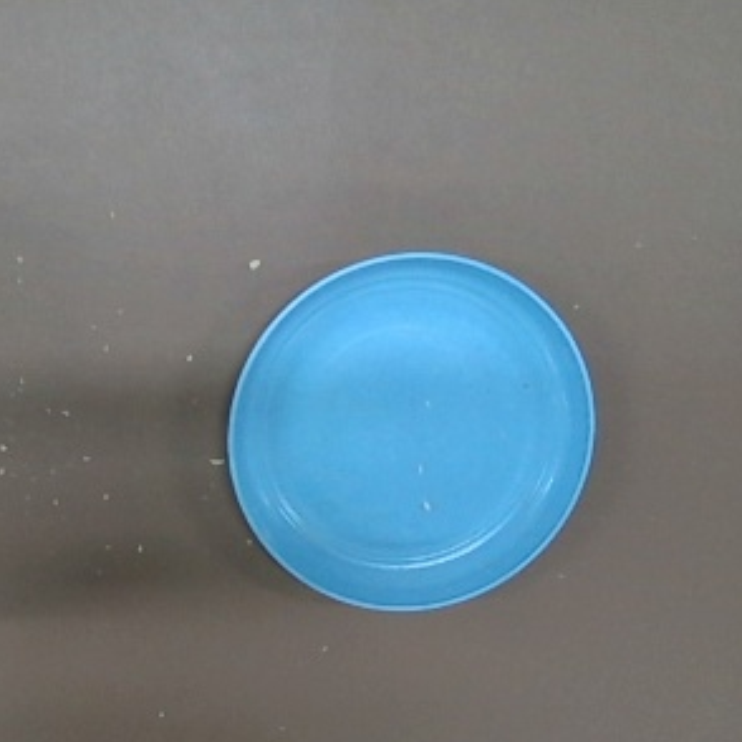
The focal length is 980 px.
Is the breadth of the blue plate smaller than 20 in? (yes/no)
yes
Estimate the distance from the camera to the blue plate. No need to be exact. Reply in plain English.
22 in, roughly.
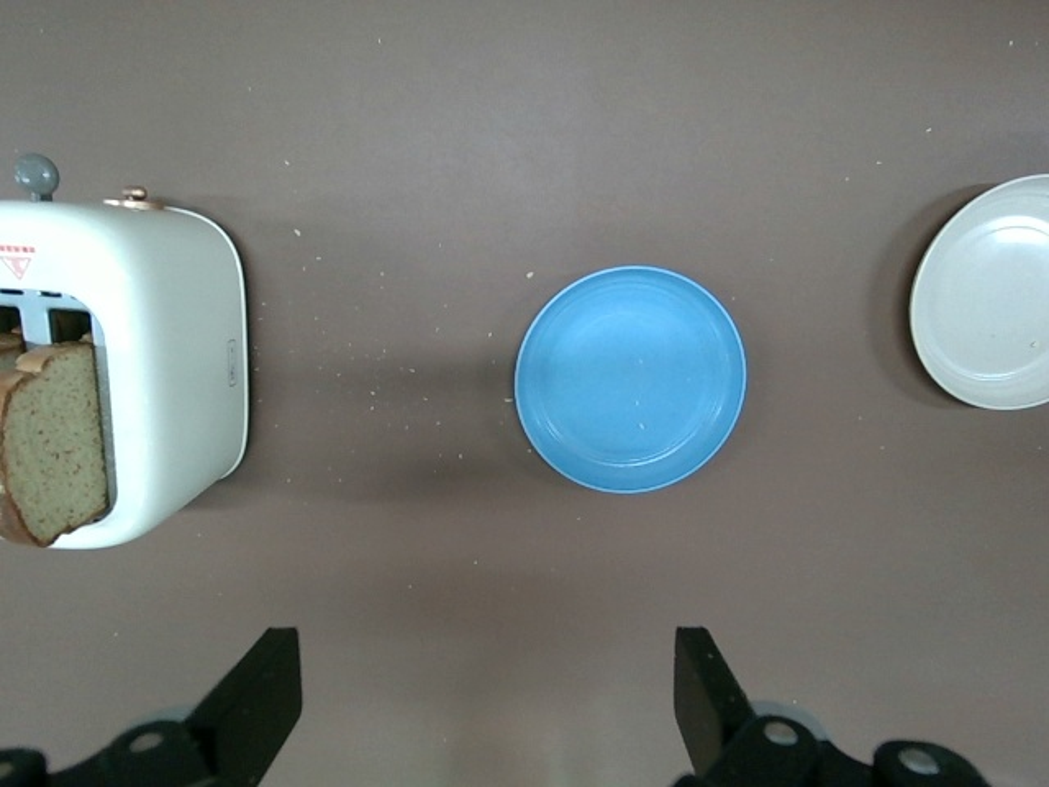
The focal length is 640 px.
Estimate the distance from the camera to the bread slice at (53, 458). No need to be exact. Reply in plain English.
14 in, roughly.
